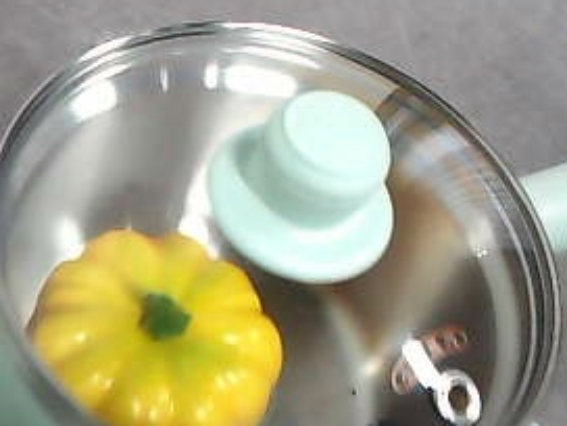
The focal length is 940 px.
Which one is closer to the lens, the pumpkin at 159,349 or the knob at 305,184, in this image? knob
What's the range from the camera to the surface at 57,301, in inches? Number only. 10.5
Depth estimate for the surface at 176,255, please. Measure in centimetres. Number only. 29.2
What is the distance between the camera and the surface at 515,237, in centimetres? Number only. 28.6
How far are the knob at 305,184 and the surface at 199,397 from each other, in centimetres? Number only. 7.7
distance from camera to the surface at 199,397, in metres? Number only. 0.267
